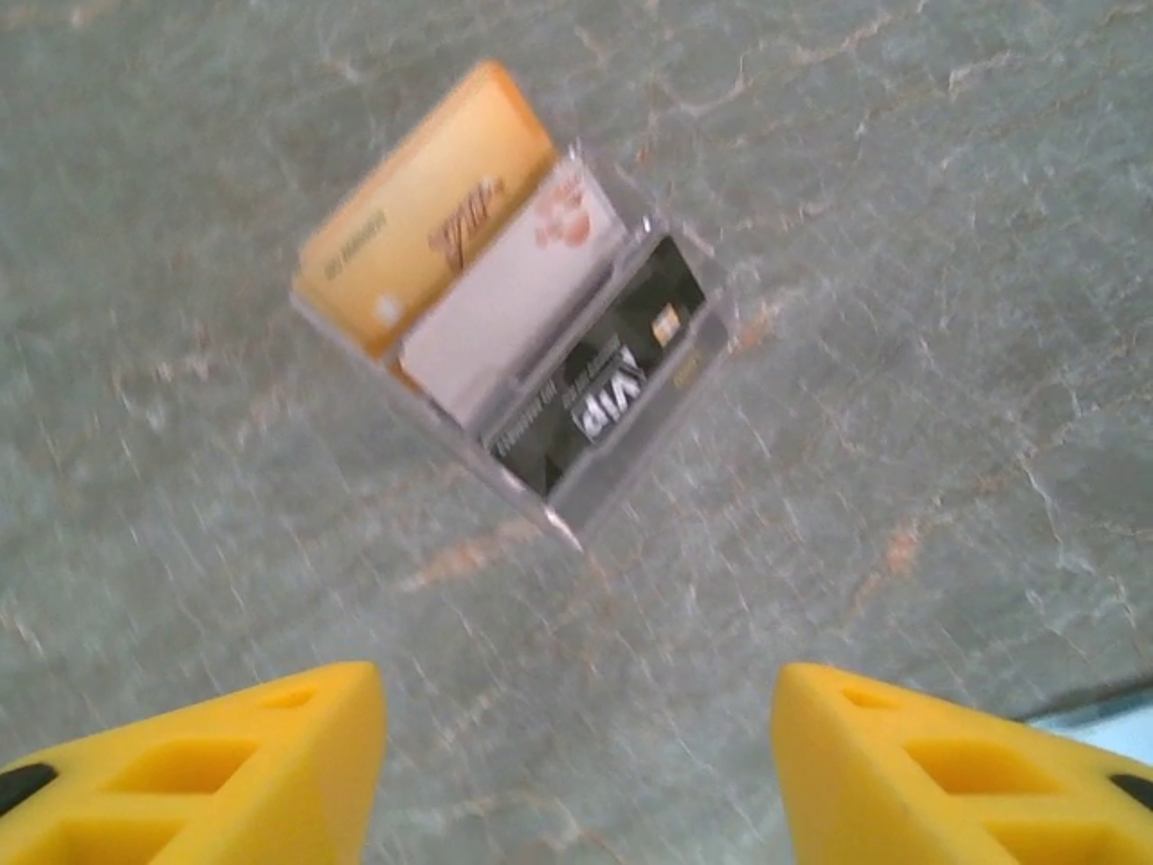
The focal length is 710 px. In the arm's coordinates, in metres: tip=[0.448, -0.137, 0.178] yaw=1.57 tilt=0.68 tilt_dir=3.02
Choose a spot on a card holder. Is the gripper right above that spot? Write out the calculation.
Card holder: at (550, 359)
Going straight down, the gripper lands at: (541, 633)
Offset right in the image ≈ 0.002 m
Offset up in the image ≈ 0.086 m
Image right, in the arm's axes = (cos(yaw), sin(yaw)) = (cos(1.57), sin(1.57)) = (0.001, 1.000)
Image up, in the arm's axes = (-sin(yaw), cos(yaw)) = (-1.000, 0.001)
Move = offset right × image right + offset up × image up = 0.002 × (0.001, 1.000) + 0.086 × (-1.000, 0.001) = (-0.086, 0.002) m
Goal = tip + move = (0.448, -0.137) + (-0.086, 0.002) = (0.362, -0.135) m
Distance to move = √((-0.086)² + 0.002²) = 0.086 m
Lined up (within 0.02 m)? 0.086 ≥ 0.02, so no
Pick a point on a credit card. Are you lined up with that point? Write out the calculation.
Credit card: at (438, 199)
Going straight down, the gripper lands at: (541, 633)
Offset right in the image ≈ -0.032 m
Offset up in the image ≈ 0.130 m
Image right, in the arm's axes = (cos(yaw), sin(yaw)) = (cos(1.57), sin(1.57)) = (0.001, 1.000)
Image up, in the arm's axes = (-sin(yaw), cos(yaw)) = (-1.000, 0.001)
Move = offset right × image right + offset up × image up = -0.032 × (0.001, 1.000) + 0.130 × (-1.000, 0.001) = (-0.130, -0.032) m
Goal = tip + move = (0.448, -0.137) + (-0.130, -0.032) = (0.318, -0.169) m
Distance to move = √((-0.130)² + (-0.032)²) = 0.134 m
Lined up (within 0.02 m)? 0.134 ≥ 0.02, so no
